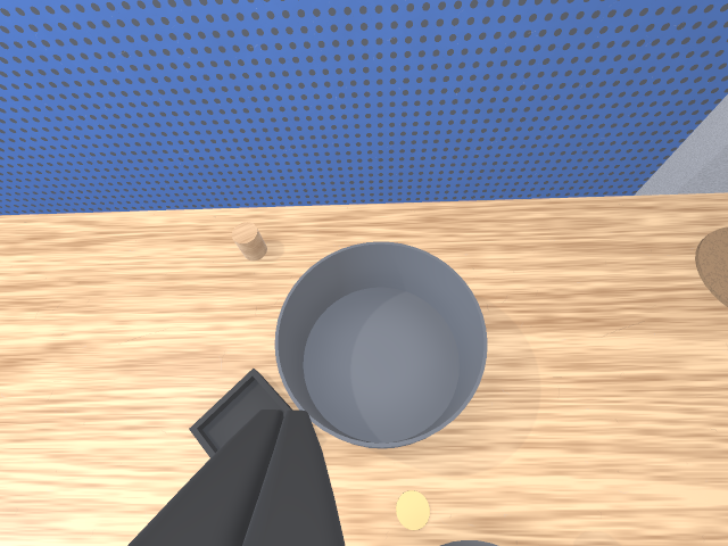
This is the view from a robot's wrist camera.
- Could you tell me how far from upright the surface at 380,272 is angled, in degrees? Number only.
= 4
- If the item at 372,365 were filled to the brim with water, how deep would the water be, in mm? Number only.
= 66
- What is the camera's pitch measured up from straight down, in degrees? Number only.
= 28
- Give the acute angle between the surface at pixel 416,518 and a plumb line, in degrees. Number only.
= 90
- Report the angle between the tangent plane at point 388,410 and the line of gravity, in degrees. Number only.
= 90
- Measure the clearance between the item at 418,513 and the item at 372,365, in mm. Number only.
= 29
